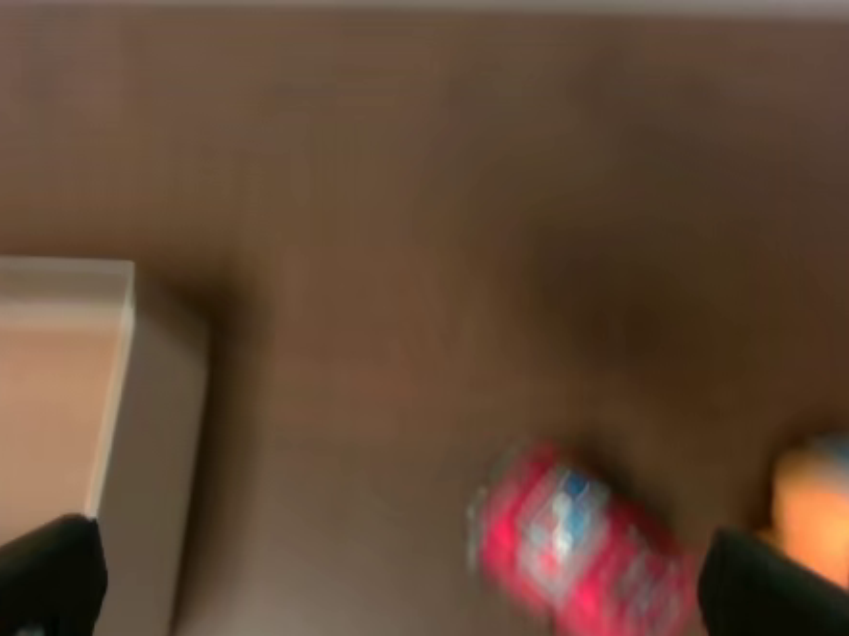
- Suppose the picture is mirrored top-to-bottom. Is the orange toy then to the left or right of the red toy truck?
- Right
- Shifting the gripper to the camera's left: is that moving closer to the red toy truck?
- No
